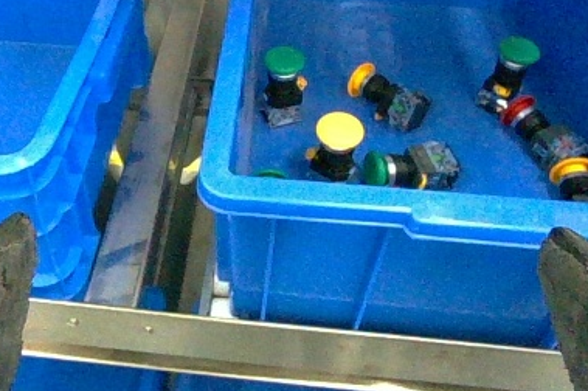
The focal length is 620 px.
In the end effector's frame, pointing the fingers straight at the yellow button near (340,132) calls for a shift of 3.5 inches to the right and 8.5 inches down.
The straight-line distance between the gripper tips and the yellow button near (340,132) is 17.3 inches.
